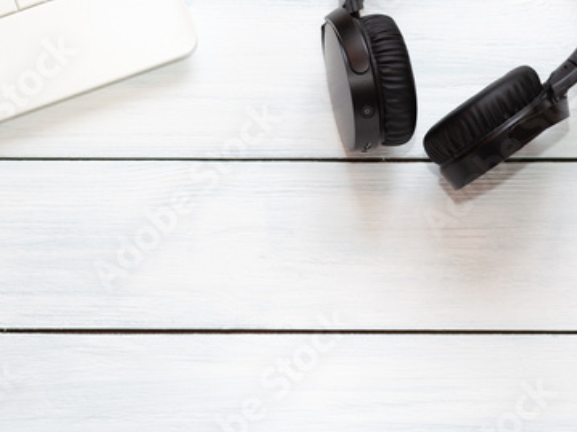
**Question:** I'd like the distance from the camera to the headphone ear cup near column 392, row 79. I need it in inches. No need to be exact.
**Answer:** I'd estimate 26 inches.

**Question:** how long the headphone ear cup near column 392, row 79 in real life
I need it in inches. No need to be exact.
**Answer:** Around 3 inches, longest side.

